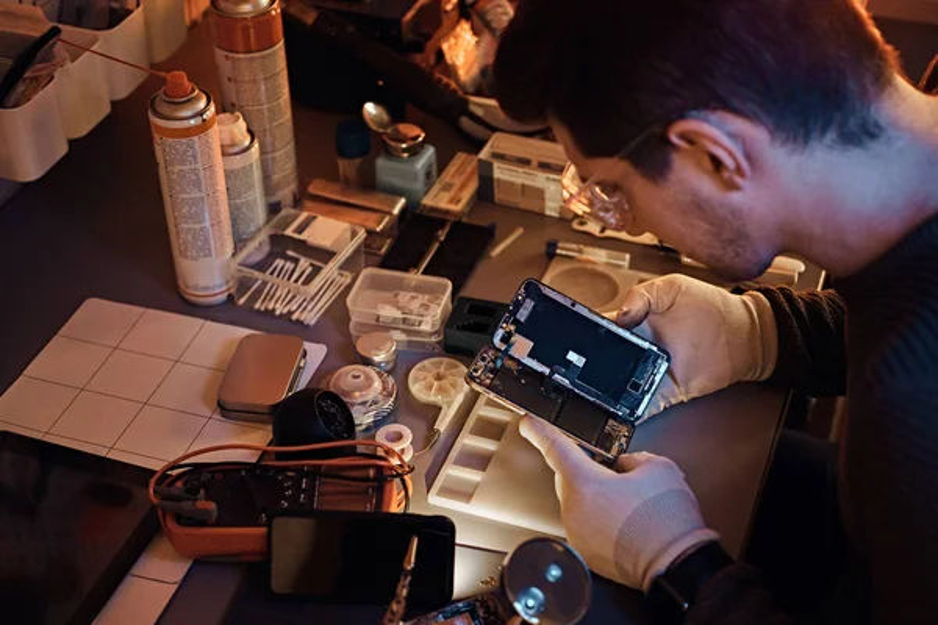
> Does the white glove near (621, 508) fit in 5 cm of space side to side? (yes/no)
no
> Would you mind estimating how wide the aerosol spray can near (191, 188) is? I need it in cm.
My estimate is 5 cm.
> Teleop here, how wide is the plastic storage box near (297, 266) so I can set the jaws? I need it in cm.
The plastic storage box near (297, 266): about 10 cm.
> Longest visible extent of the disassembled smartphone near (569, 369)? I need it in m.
Roughly 0.14 m at its longest.
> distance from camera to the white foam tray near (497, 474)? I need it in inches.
Somewhere near 52 in.
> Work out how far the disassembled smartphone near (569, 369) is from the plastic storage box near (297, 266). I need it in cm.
Best guess: 31 cm.
